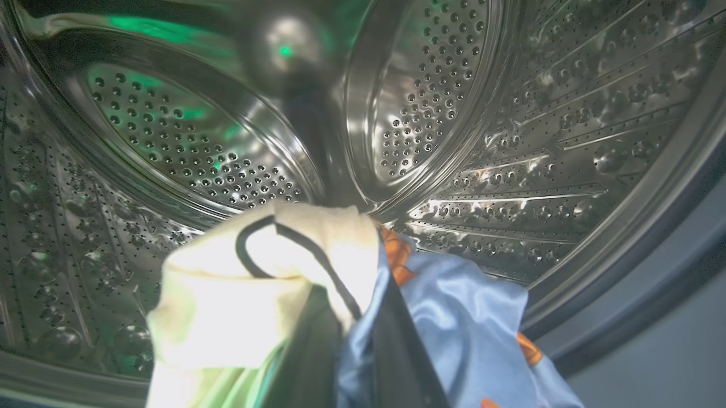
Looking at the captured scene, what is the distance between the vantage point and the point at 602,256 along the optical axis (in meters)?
0.13

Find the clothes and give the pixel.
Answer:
[454,317]

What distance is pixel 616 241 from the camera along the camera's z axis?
0.12 meters

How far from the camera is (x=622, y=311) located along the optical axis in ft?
0.36

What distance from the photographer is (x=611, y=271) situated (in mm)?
120

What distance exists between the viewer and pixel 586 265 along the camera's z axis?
13.3 cm
